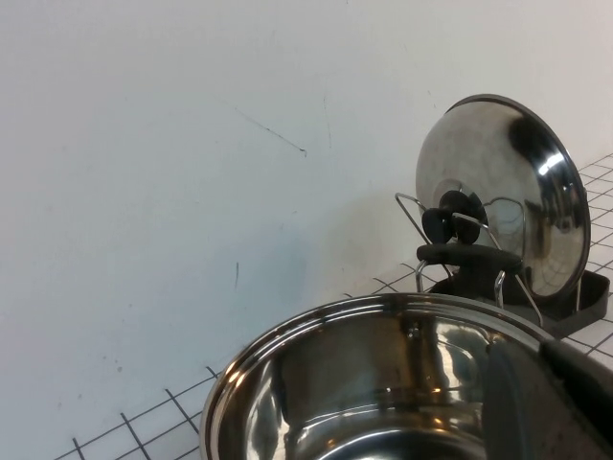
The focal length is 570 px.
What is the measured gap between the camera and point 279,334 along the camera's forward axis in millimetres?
439

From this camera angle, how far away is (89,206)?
0.517 meters

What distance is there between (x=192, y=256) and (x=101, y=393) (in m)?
0.162

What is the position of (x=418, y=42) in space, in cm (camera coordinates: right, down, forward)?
(13.3, -23.0, 69.9)

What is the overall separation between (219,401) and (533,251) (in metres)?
0.312

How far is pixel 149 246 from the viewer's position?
0.563 m

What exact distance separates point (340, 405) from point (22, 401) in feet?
0.967

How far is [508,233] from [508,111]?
0.109m

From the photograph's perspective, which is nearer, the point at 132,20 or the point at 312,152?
the point at 132,20

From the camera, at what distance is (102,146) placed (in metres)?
0.510

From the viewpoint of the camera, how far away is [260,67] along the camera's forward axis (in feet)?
1.906

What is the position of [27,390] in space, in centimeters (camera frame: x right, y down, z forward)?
(-25.7, 14.5, 53.0)

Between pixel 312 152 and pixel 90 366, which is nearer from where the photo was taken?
pixel 90 366

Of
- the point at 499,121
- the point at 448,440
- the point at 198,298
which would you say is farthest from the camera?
the point at 198,298

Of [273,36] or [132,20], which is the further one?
[273,36]

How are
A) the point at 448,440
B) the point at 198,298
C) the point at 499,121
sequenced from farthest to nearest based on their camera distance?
the point at 198,298 > the point at 499,121 > the point at 448,440

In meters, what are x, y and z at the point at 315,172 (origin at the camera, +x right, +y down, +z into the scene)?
(0.009, -0.069, 0.659)

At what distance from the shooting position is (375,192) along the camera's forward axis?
0.723 m

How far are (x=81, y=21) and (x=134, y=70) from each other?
56 mm

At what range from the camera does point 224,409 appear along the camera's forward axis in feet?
1.234

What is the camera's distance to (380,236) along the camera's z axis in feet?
2.457

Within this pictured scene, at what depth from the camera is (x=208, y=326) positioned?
63.0 cm

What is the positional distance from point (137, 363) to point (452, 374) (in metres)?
0.324
